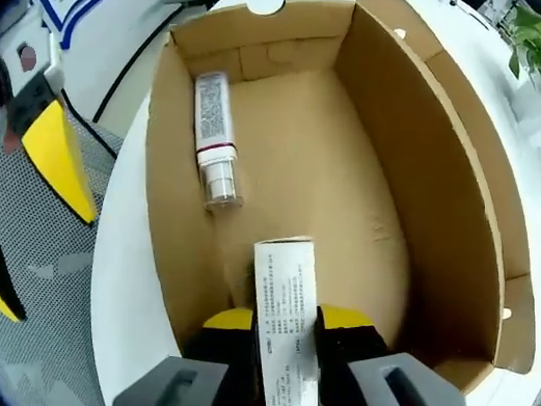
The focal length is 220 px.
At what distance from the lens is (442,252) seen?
11.1 centimetres

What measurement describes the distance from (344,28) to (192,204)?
0.192 meters

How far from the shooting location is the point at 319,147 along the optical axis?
0.575ft

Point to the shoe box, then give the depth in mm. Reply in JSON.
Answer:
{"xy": [441, 163], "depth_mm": 101}

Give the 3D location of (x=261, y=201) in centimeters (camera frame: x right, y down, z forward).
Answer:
(-0.7, -0.1, 16.5)

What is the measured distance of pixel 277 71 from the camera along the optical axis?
0.619 ft

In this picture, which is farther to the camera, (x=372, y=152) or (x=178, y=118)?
(x=372, y=152)

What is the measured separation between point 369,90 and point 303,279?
159 mm

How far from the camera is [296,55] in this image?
0.563 feet

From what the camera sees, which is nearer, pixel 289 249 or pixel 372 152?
pixel 289 249

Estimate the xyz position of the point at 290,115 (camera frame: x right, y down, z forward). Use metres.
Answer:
(0.017, -0.078, 0.183)

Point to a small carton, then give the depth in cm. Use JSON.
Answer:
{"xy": [286, 340], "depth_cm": 8.4}

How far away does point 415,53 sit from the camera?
0.566ft

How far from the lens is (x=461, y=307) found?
8.9 centimetres

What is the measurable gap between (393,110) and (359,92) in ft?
0.160

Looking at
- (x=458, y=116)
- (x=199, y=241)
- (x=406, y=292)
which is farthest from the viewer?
(x=458, y=116)

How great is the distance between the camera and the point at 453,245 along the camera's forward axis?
0.329ft

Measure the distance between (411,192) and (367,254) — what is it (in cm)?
5.9

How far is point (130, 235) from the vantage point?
16.4cm
